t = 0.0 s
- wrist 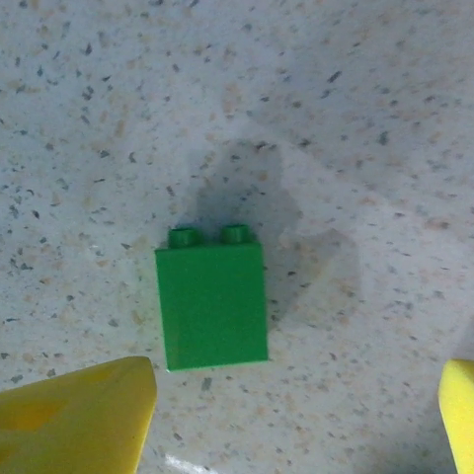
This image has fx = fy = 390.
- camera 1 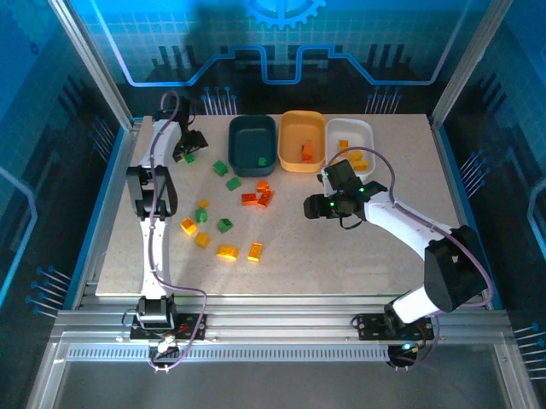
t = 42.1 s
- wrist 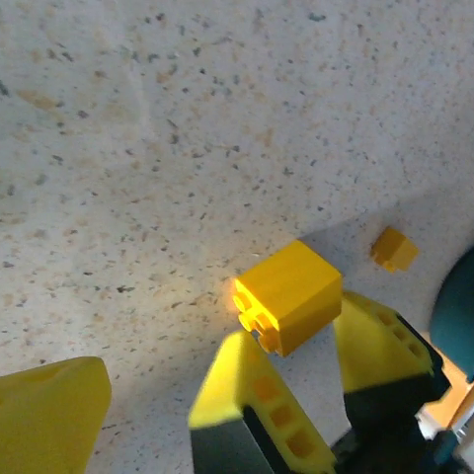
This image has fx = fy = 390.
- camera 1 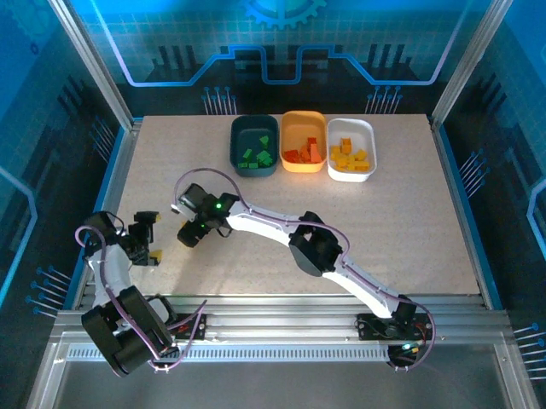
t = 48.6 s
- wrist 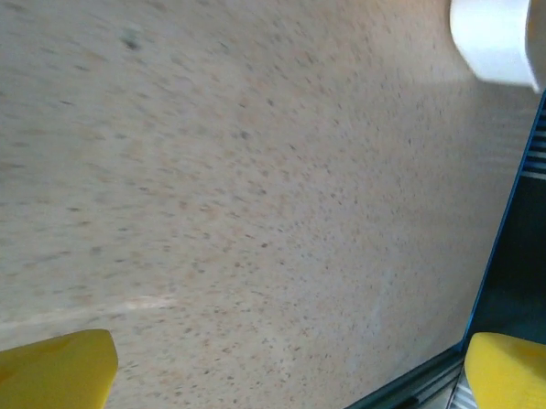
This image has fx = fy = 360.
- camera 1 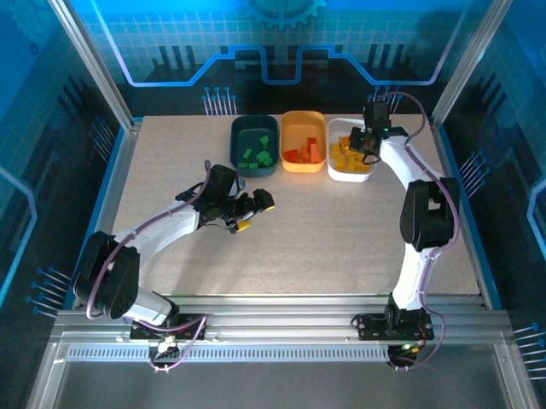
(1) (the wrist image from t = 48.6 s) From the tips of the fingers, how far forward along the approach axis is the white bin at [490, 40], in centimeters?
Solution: about 26.5 centimeters
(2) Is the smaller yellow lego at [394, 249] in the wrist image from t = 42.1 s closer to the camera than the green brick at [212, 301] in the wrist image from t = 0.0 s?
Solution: nope
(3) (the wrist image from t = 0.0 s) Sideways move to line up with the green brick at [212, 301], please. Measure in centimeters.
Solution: 2.5 centimeters to the left
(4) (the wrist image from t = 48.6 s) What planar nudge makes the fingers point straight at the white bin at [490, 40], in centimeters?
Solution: 16.5 centimeters to the right, then 7.2 centimeters up
